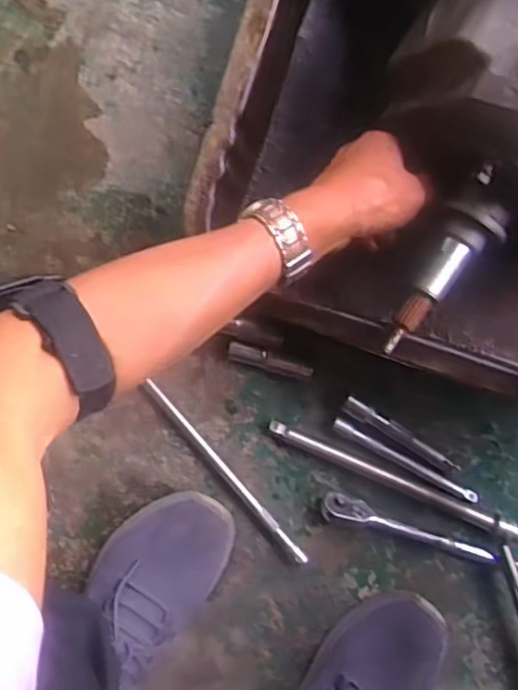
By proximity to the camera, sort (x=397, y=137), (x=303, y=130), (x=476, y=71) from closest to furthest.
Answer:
(x=476, y=71), (x=397, y=137), (x=303, y=130)

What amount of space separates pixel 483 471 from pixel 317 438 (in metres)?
0.158

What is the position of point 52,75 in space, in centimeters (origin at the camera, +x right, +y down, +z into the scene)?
(-19.1, -24.9, 57.0)

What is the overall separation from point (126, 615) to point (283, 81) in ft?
1.592

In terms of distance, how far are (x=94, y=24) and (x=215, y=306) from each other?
1.246 ft

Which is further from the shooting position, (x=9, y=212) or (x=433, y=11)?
(x=9, y=212)

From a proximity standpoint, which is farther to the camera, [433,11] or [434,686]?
[434,686]

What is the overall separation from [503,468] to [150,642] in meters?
0.357

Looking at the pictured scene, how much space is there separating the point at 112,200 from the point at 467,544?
0.459 meters

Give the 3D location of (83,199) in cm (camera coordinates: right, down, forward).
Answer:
(-16.4, -13.6, 57.5)

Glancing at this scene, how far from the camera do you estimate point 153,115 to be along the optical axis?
1.862ft

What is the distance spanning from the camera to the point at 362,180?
0.374 metres

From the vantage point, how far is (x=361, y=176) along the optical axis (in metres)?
0.376

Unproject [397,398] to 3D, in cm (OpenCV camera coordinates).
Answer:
(12.9, 5.0, 55.8)

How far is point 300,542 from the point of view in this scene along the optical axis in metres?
0.579

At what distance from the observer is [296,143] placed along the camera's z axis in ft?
1.791

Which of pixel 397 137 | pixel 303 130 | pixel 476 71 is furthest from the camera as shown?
pixel 303 130

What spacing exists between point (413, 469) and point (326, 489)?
0.277 ft

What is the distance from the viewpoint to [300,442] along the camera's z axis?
569 mm

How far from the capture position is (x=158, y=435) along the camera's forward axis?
58.2 cm

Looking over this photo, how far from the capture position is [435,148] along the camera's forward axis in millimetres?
396

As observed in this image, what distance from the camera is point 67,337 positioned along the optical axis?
26.9 cm
